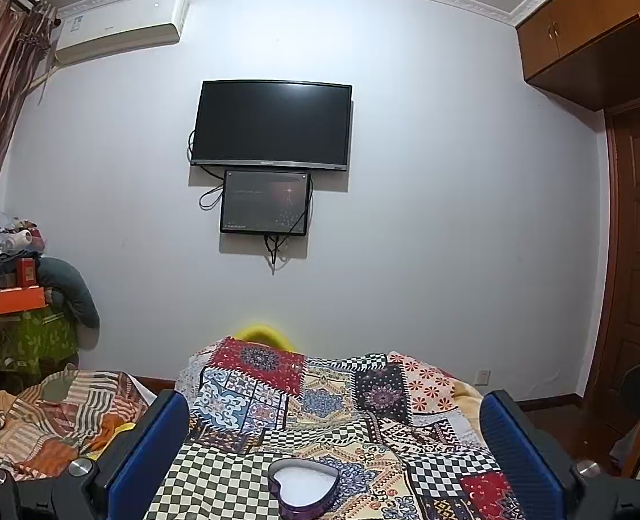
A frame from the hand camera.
What's the depth of the spot at (208, 492) in this frame? Tell me briefly.
Answer:
1.2 ft or so.
Find the depth of the spot at (180, 292). Tell me briefly.
Answer:
5.3 ft.
Based on this photo, what's the distance between the spot at (577, 166) and the spot at (469, 55)? Tell me briefly.
Answer:
Around 3.2 ft, point to point.
What depth does the camera see the spot at (616, 437) at? Tell me briefly.
Answer:
Roughly 4.1 ft from the viewpoint.
Can you tell how far the spot at (91, 270) is from the camera? Tell me briefly.
Answer:
About 5.1 ft.
Please give distance of the spot at (208, 492) from the spot at (91, 270). Tell me briefly.
Answer:
That's roughly 5.3 ft.
how far apart the spot at (40, 262) and the spot at (616, 437)
Tell me briefly.
Answer:
Around 10.3 ft.
